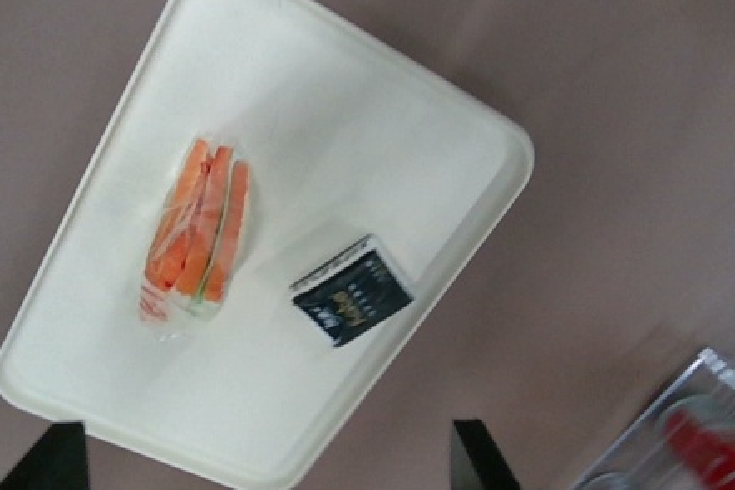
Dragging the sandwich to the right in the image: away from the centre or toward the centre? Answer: Toward the centre.
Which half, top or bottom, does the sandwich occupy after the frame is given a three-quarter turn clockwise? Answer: Bottom.
